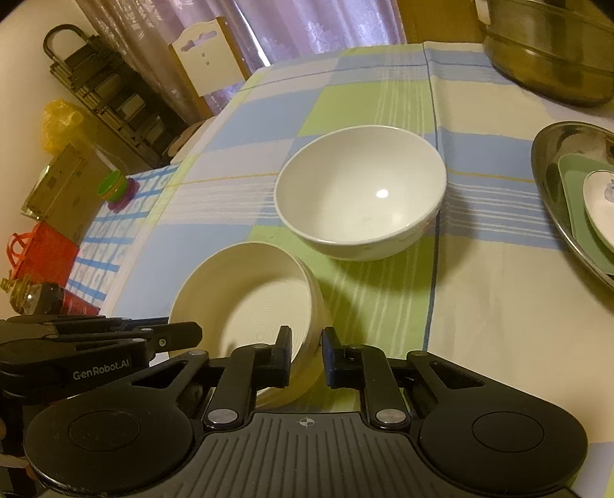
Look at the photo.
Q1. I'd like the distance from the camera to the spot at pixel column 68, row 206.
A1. Maybe 107.3 cm.

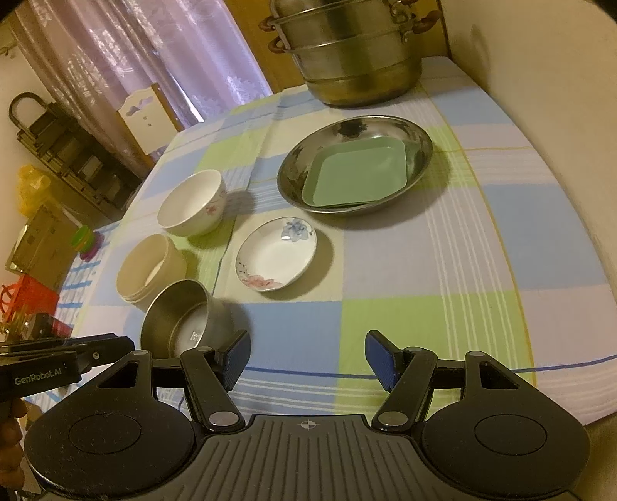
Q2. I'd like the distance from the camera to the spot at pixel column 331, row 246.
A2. Maybe 33.2 cm.

